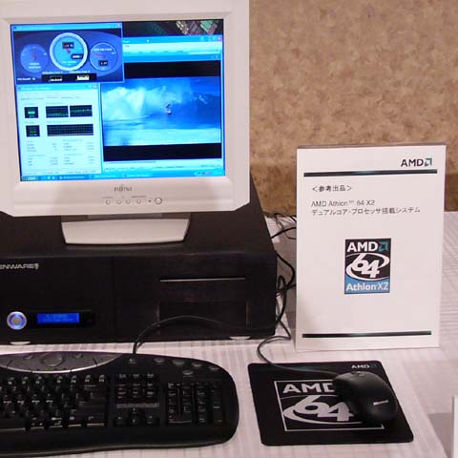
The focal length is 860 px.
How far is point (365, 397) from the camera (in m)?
1.115
